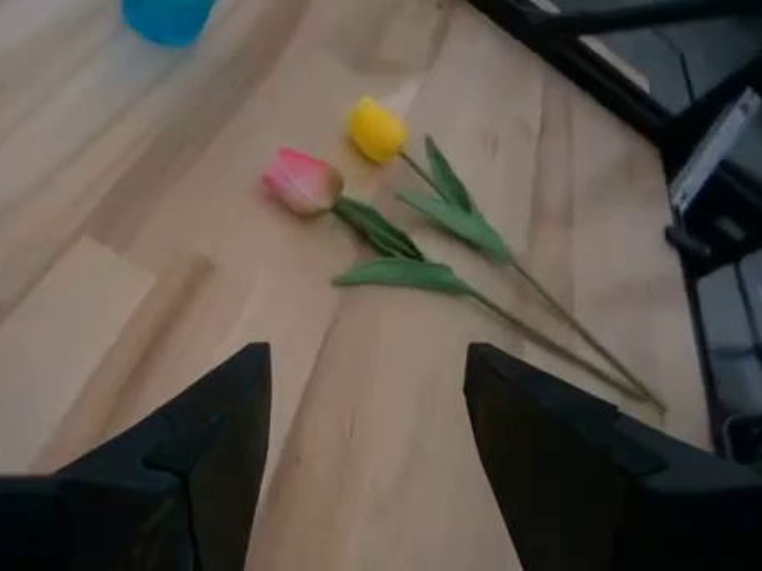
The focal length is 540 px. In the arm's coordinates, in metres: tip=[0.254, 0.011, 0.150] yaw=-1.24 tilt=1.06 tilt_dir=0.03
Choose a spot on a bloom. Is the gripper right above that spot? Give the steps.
Bloom: at (304, 180)
Going straight down, the gripper lands at: (172, 521)
Gap right in the picture ≈ 0.040 m
Gap up in the picture ≈ 0.191 m
Picture right, in the arm's axes = (cos(yaw), sin(yaw)) = (cos(-1.24), sin(-1.24)) = (0.325, -0.946)
Picture up, in the arm's axes = (-sin(yaw), cos(yaw)) = (0.946, 0.325)
Move = gap right × picture right + gap up × picture up = 0.040 × (0.325, -0.946) + 0.191 × (0.946, 0.325) = (0.194, 0.024) m
New position = tip + move = (0.254, 0.011) + (0.194, 0.024) = (0.448, 0.035) m
Distance to move = √(0.194² + 0.024²) = 0.195 m
Lined up (within 0.02 m)? 0.195 ≥ 0.02, so no
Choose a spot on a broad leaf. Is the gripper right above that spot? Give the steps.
Broad leaf: at (389, 239)
Going straight down, the gripper lands at: (172, 521)
Gap right in the picture ≈ 0.108 m
Gap up in the picture ≈ 0.180 m
Picture right, in the arm's axes = (cos(yaw), sin(yaw)) = (cos(-1.24), sin(-1.24)) = (0.325, -0.946)
Picture up, in the arm's axes = (-sin(yaw), cos(yaw)) = (0.946, 0.325)
Move = gap right × picture right + gap up × picture up = 0.108 × (0.325, -0.946) + 0.180 × (0.946, 0.325) = (0.205, -0.044) m
New position = tip + move = (0.254, 0.011) + (0.205, -0.044) = (0.459, -0.033) m
Distance to move = √(0.205² + (-0.044)²) = 0.210 m
Lined up (within 0.02 m)? 0.210 ≥ 0.02, so no
